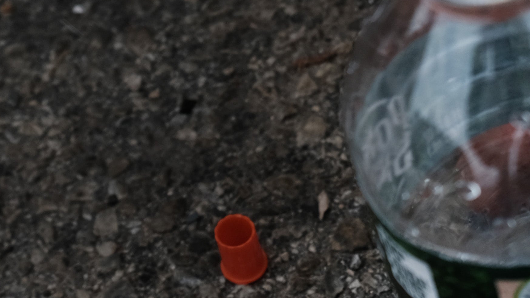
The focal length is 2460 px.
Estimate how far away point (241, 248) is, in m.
0.73
